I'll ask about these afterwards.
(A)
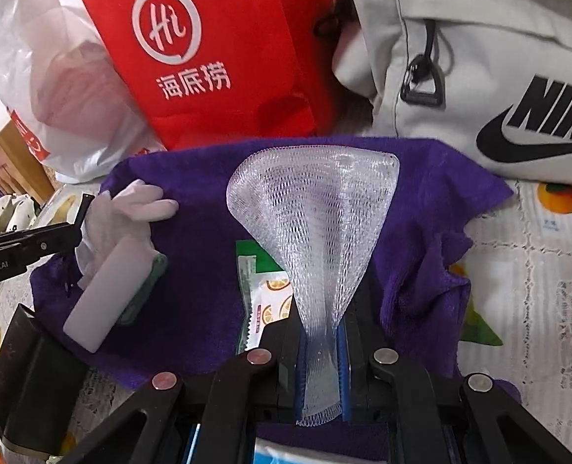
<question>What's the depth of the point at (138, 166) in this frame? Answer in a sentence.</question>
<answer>It's roughly 31.0 centimetres from the lens.</answer>
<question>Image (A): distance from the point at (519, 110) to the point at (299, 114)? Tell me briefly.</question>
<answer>Straight line: 18.0 centimetres.</answer>
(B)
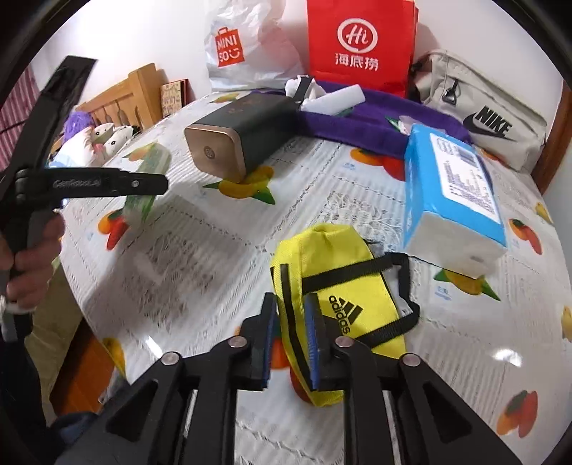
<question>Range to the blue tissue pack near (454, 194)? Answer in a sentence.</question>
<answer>I'd estimate 13.0 centimetres.</answer>
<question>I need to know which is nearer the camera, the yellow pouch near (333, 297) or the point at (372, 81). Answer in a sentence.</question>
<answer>The yellow pouch near (333, 297) is nearer the lens.</answer>
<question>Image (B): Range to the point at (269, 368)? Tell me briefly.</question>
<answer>Roughly 7.0 centimetres.</answer>
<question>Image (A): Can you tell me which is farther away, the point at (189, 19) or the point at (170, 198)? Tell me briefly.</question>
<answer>The point at (170, 198).</answer>
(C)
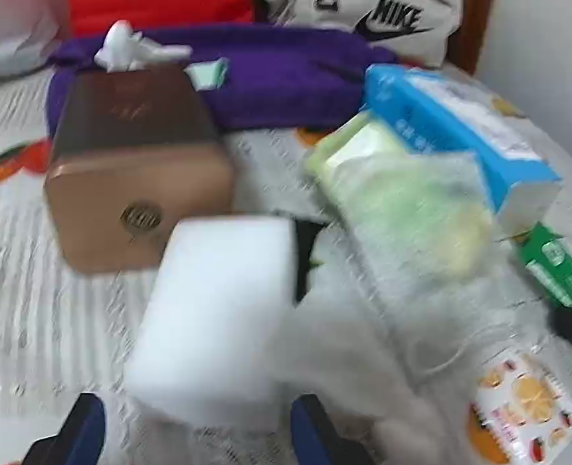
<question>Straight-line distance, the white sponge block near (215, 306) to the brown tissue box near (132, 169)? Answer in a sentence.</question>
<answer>The distance is about 6.7 centimetres.</answer>
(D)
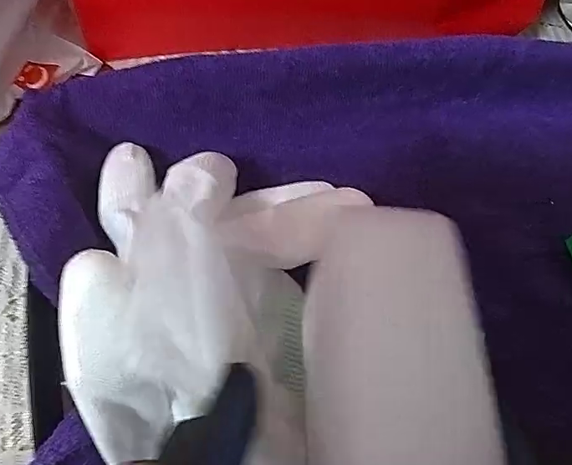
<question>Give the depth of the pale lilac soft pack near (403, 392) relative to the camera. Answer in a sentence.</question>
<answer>It's about 10.5 centimetres away.</answer>
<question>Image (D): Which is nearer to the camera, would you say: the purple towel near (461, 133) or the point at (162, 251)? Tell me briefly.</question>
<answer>Closer: the point at (162, 251)</answer>
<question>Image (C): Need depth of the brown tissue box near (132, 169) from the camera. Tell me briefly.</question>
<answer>Looks like 15.4 centimetres.</answer>
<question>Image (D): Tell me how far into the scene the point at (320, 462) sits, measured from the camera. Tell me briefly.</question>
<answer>10.3 centimetres from the camera.</answer>
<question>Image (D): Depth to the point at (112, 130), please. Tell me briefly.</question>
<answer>18.0 centimetres from the camera.</answer>
